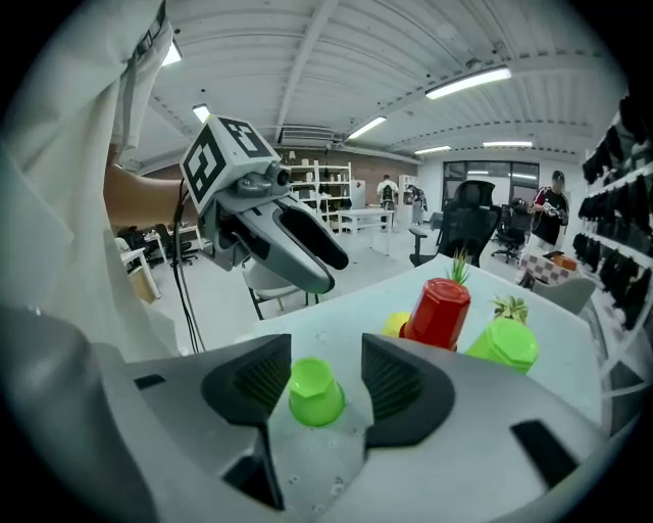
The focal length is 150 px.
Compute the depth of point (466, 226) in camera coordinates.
Maybe 79 centimetres.
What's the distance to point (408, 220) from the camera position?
The depth is 444 centimetres.
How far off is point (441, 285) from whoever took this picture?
Point (441, 285) sits about 14 centimetres away.
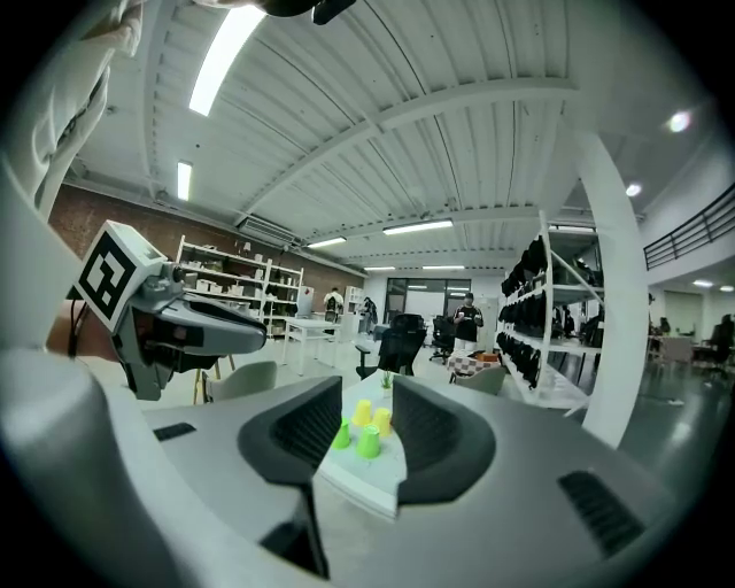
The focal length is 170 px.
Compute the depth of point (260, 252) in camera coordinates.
Maybe 396 centimetres.
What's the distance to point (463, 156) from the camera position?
The depth is 150 centimetres.
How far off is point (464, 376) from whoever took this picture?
Point (464, 376) sits about 188 centimetres away.
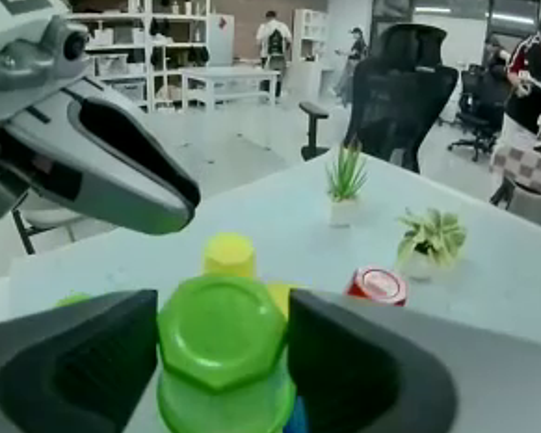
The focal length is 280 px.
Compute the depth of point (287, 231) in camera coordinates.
Maybe 42 centimetres.
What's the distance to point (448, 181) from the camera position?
The depth is 254 centimetres.
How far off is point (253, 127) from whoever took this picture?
Point (253, 127) sits about 332 centimetres away.
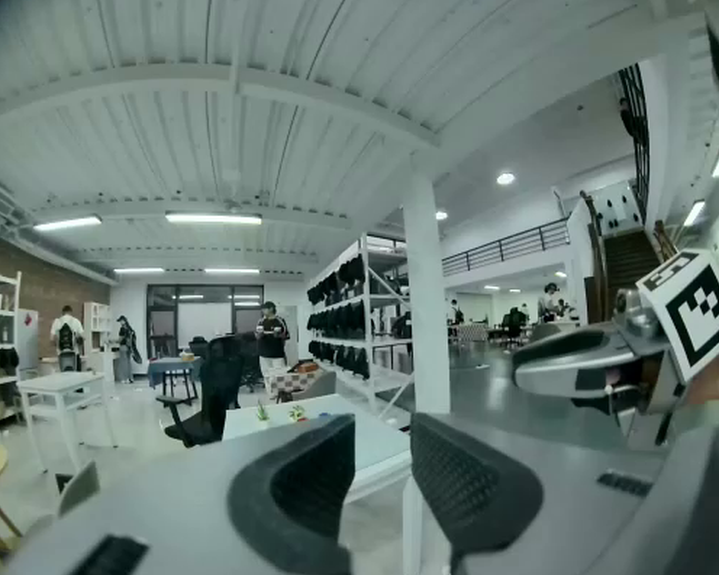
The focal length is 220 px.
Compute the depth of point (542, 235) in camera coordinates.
Maybe 542 centimetres.
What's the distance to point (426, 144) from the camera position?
The depth is 169 centimetres.
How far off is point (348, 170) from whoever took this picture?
Point (348, 170) sits about 238 centimetres away.
